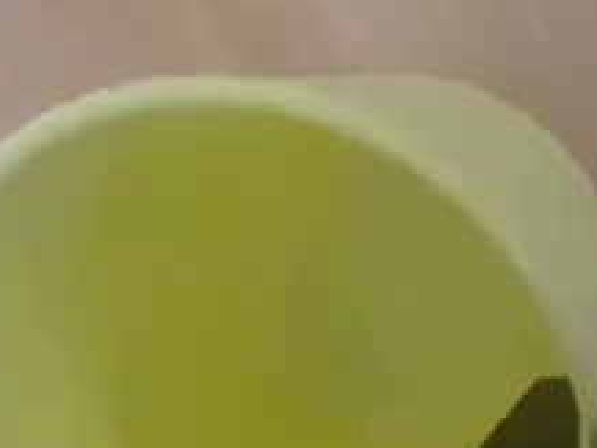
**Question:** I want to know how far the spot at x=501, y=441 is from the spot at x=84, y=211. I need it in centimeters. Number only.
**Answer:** 6.8

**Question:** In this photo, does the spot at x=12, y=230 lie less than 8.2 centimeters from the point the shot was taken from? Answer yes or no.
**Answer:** no

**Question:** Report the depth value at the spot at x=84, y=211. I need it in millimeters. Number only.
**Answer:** 129

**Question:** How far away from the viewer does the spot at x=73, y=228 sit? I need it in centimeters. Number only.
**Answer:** 12.9

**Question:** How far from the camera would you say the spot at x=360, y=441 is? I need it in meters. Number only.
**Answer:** 0.168

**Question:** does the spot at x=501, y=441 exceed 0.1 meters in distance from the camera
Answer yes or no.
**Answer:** no

